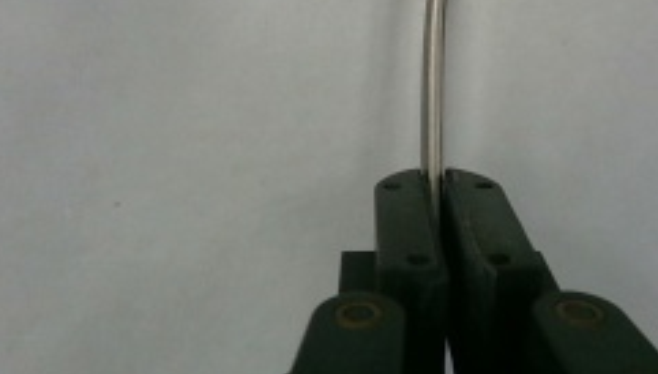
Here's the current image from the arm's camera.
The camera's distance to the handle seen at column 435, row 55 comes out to 120 mm.
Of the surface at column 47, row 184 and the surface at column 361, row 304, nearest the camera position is the surface at column 361, row 304.
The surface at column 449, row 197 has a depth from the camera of 91 mm.
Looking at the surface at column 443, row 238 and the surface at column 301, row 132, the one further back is the surface at column 301, row 132.
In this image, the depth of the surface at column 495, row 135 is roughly 120 mm.
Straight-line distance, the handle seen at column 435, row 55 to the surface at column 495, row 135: 21 mm.
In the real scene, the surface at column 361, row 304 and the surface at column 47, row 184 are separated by 81 mm, point to point.
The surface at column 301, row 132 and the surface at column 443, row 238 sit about 42 mm from each other.
